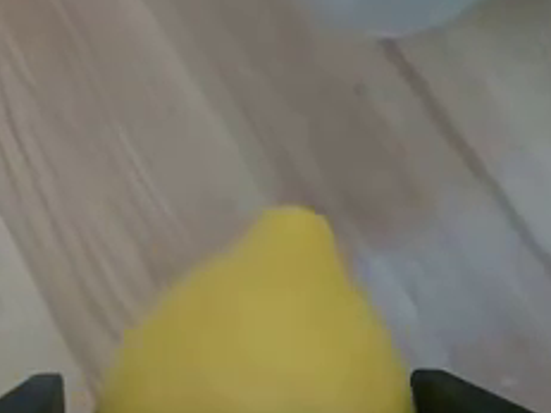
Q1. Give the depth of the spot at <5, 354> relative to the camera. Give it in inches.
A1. Approx. 5.1 in

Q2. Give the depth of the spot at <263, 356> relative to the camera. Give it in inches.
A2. Approx. 3.7 in

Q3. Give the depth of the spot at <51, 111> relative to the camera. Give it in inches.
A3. Approx. 5.7 in

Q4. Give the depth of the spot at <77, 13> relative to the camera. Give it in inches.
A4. Approx. 6.0 in

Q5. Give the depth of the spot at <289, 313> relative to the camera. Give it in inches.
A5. Approx. 3.9 in

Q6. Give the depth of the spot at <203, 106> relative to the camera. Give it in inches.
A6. Approx. 5.7 in

